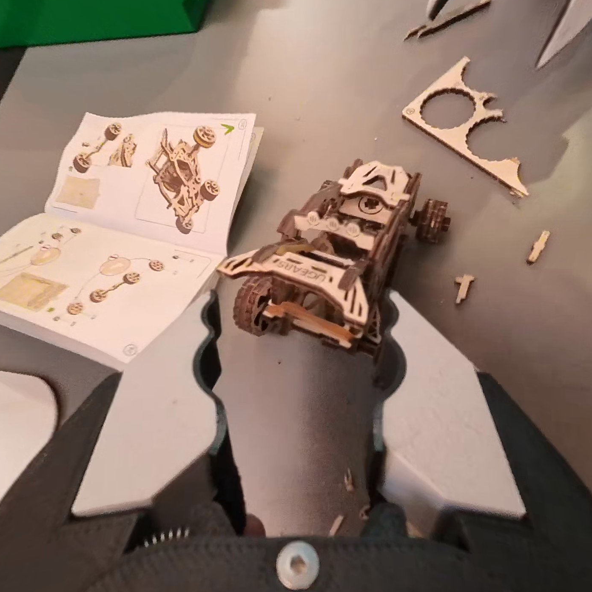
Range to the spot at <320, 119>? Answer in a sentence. From the lens, the spot at <320, 119> is about 247 mm away.
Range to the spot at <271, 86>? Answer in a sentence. From the lens, the spot at <271, 86> is about 269 mm away.
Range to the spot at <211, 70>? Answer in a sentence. From the lens, the spot at <211, 70> is about 292 mm away.
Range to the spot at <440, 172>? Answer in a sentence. From the lens, the spot at <440, 172> is about 210 mm away.
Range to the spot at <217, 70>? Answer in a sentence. From the lens, the spot at <217, 70> is about 290 mm away.
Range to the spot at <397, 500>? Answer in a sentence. From the lens, the spot at <397, 500> is about 66 mm away.
